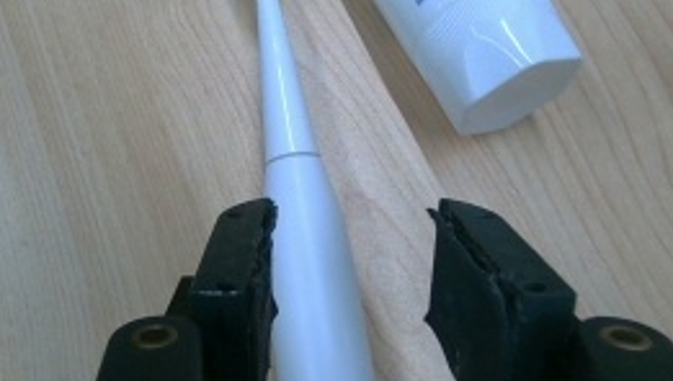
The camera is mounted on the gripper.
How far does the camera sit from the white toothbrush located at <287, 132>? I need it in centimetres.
16.0
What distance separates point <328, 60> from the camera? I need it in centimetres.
18.0
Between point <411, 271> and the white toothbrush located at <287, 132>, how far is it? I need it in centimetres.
5.4
